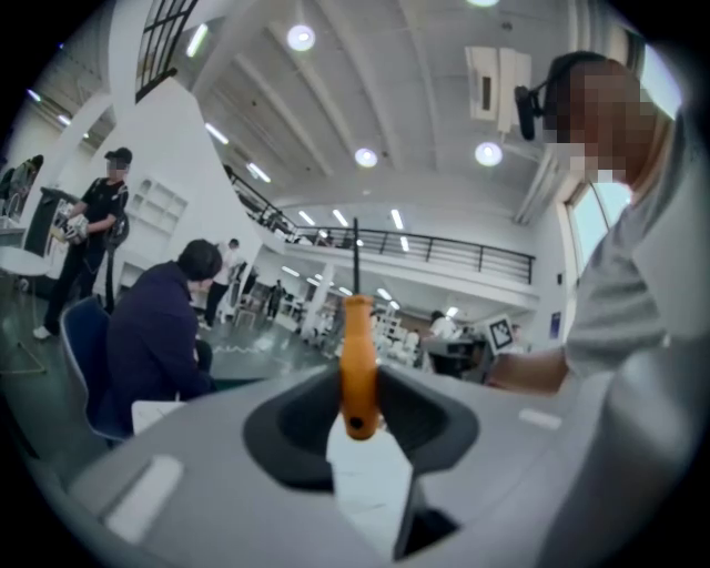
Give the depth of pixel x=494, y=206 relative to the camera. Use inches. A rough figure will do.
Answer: around 142 in
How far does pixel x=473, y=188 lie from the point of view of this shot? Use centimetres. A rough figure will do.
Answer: around 393 cm
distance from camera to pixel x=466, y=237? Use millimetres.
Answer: around 3937 mm
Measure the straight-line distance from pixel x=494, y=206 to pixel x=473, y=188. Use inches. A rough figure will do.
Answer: around 34 in
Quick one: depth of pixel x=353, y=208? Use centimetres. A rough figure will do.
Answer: around 644 cm
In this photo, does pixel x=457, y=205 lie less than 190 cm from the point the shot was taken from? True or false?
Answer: false
